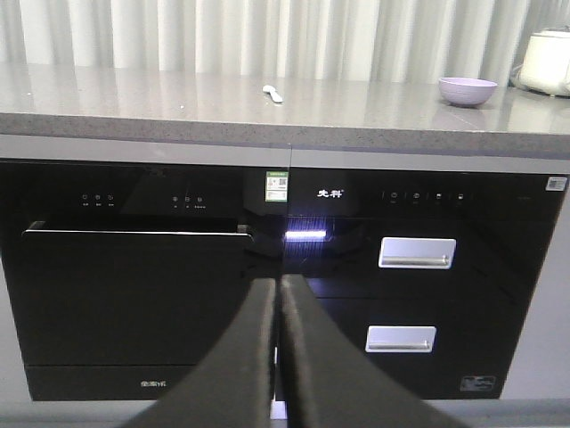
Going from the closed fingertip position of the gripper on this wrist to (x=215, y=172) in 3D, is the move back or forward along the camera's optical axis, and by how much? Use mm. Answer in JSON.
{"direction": "forward", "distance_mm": 744}

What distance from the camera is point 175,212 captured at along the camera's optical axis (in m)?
0.892

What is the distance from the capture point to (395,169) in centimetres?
88.1

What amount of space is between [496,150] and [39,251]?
36.51 inches

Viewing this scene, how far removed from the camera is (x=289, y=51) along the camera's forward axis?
138.5 cm

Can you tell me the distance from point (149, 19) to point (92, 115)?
27.01 inches

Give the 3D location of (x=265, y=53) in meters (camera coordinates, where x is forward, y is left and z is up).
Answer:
(1.419, 0.031, 0.457)

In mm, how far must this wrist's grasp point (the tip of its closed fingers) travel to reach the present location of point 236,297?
881

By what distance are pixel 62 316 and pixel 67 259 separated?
5.80 inches

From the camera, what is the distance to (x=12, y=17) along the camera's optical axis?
1321 millimetres

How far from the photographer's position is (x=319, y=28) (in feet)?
4.478

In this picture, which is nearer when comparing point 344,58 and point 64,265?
point 64,265

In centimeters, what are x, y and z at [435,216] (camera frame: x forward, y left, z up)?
(92.9, -33.6, -4.4)

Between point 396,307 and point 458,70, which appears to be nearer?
point 396,307

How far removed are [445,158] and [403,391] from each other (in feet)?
2.863

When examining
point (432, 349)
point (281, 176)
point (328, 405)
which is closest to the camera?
point (328, 405)

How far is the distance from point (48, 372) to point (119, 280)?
31.2 centimetres

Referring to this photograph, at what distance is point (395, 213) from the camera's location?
3.024 ft

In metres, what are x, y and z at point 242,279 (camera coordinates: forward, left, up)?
(0.957, 0.071, -0.182)

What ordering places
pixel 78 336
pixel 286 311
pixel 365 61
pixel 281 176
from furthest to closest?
pixel 365 61 → pixel 78 336 → pixel 281 176 → pixel 286 311

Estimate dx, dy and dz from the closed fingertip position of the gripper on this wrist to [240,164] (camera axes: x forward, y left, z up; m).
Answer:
(0.739, 0.068, 0.090)

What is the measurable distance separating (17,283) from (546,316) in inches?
46.49

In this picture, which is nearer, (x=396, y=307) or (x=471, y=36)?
(x=396, y=307)

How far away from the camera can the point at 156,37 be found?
53.93 inches

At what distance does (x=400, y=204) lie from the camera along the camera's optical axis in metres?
0.914

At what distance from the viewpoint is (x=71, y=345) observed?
0.995m

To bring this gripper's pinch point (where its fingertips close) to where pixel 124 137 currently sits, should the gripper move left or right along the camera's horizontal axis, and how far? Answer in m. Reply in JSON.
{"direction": "left", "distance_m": 0.281}
